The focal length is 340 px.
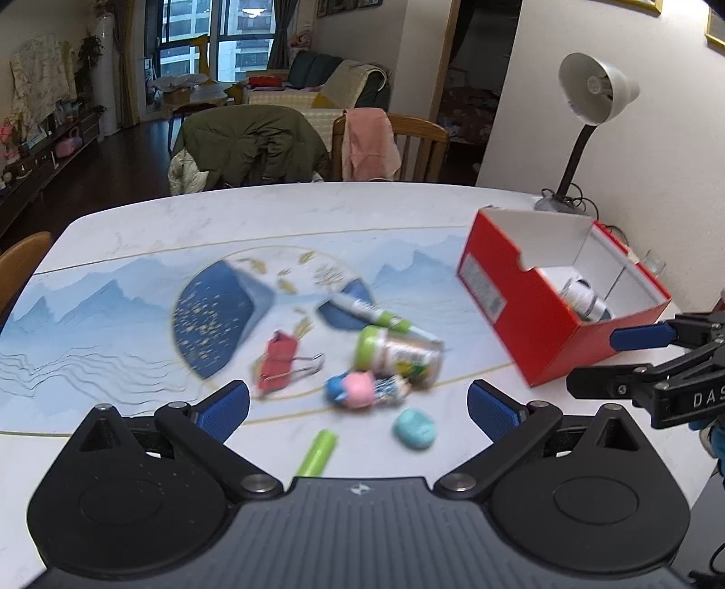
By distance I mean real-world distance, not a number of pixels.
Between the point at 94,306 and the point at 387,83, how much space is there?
2.082 m

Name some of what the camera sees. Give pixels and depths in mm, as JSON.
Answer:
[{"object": "green tube", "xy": [317, 452], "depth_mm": 256}, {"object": "teal oval case", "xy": [415, 429], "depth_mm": 277}, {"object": "pink cloth", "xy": [369, 145], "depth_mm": 1125}, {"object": "green-lidded jar", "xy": [399, 354], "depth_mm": 313}, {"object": "red binder clip", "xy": [276, 363], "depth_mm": 293}, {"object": "green jacket", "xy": [254, 145], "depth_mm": 1119}]

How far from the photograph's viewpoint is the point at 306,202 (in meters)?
0.582

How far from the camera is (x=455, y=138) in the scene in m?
3.118

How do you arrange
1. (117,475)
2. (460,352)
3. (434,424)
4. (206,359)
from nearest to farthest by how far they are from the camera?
(117,475)
(434,424)
(206,359)
(460,352)

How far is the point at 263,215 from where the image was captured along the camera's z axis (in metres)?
0.534

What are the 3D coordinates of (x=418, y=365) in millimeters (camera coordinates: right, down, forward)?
(55, 59, 311)

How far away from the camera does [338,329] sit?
1.246 feet

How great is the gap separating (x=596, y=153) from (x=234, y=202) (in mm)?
971

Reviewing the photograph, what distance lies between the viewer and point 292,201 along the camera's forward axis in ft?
1.900

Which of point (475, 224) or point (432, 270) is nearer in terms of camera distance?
point (475, 224)

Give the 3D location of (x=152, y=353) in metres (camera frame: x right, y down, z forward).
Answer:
(-0.225, 0.055, 0.318)

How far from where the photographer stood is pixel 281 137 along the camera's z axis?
1.105 m

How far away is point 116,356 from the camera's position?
305 millimetres

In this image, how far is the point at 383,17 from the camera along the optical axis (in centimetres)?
171.6

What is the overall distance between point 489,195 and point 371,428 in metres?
0.637

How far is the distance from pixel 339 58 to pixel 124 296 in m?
2.881

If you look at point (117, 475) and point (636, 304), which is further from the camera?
point (636, 304)
